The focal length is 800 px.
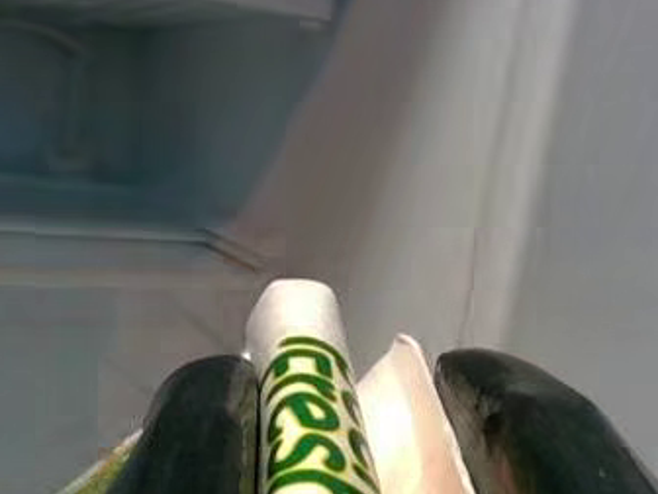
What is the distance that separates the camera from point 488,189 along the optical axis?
0.235m

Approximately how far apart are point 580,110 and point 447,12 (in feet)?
0.199

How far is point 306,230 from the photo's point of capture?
1.074 feet

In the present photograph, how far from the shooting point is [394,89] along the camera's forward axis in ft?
0.910

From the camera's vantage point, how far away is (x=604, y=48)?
21.2 cm

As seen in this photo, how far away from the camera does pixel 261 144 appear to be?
0.361 meters

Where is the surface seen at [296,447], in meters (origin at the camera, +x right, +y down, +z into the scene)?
(-0.003, 0.020, 0.076)

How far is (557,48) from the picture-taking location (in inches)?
8.59

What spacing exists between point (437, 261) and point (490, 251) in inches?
0.94

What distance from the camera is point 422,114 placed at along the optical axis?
0.866 feet

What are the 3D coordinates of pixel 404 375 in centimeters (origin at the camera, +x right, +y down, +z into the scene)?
(1.0, 1.7, 10.3)

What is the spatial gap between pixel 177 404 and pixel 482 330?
17.1 cm

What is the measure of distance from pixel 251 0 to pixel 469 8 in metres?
0.081

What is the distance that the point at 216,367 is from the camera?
88mm

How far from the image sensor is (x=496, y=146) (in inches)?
9.17

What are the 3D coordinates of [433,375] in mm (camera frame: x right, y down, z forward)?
(13, 16, 97)

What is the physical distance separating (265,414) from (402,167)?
19.5 centimetres
